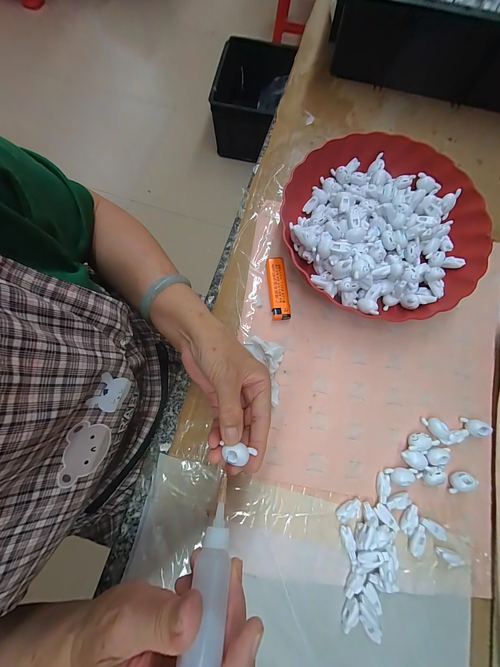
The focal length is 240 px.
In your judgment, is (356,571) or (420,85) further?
(420,85)

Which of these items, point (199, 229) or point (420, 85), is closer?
point (420, 85)

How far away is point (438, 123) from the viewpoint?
39.2cm

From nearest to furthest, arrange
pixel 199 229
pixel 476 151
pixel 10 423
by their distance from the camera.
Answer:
1. pixel 10 423
2. pixel 476 151
3. pixel 199 229

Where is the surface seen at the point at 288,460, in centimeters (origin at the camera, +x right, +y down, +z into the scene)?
(4.3, 14.4, 26.3)

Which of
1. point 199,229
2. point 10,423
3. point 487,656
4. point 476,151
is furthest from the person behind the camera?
point 199,229

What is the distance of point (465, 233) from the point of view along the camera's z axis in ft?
0.997

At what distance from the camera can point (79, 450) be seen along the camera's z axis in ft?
0.653

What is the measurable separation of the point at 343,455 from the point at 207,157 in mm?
1605

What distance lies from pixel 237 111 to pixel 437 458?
4.623 ft

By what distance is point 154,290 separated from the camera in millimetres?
250

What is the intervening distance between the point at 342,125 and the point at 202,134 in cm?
124.3

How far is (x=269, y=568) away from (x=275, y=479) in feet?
0.278

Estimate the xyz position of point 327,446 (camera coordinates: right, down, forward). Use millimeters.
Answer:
(89, 130, 267)

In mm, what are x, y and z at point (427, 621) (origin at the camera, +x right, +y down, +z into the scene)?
(181, 293, 233)

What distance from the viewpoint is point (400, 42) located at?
14.21 inches

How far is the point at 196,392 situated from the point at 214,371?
0.270ft

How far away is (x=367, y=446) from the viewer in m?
0.269

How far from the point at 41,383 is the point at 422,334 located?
0.393 m

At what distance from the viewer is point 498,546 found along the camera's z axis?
243 millimetres

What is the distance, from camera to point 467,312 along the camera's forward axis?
12.39 inches

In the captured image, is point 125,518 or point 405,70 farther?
point 405,70

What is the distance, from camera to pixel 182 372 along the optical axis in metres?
0.290
